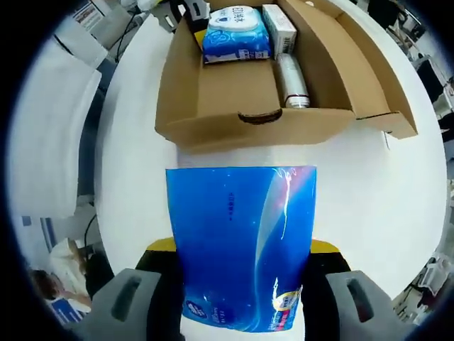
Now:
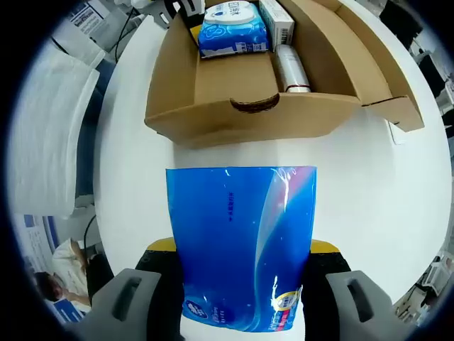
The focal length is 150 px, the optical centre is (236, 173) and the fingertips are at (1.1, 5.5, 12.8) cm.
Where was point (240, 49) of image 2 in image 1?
[242, 56]
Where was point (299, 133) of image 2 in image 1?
[298, 140]
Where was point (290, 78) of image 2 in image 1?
[290, 88]
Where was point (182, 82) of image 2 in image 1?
[187, 88]
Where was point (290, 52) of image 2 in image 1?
[291, 62]
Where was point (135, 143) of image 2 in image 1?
[137, 144]
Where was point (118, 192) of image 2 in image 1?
[118, 192]
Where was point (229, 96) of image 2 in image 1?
[235, 108]
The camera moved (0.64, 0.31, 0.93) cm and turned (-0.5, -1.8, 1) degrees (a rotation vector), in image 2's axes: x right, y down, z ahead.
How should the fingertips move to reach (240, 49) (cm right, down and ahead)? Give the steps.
Match in image 1: (242, 56)
Lens distortion: too large to triangulate
Depth by eye ≈ 16.0 cm
Right of the camera ≈ 0.5 cm
Down from the camera ≈ -17.8 cm
From the fingertips = (right, down, depth) − fingertips = (0.5, -17.8, 16.0) − (1.1, 5.5, 12.8) = (-0.6, -23.3, 3.2) cm
Is that point where the fingertips would close? no
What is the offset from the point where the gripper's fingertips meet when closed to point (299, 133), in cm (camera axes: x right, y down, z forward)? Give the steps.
Match in image 1: (298, 140)
Lens distortion: small
With the camera's turn undone = (298, 140) rotated by (0.5, 1.8, -1) degrees = (303, 137)
Parallax in x = 303 − 299 = 4 px, too small to triangulate
Depth by eye ≈ 14.0 cm
Right of the camera ≈ 6.4 cm
Down from the camera ≈ -4.1 cm
From the fingertips = (right, down, depth) − fingertips = (6.4, -4.1, 14.0) − (1.1, 5.5, 12.8) = (5.3, -9.6, 1.2) cm
Is that point where the fingertips would close? no
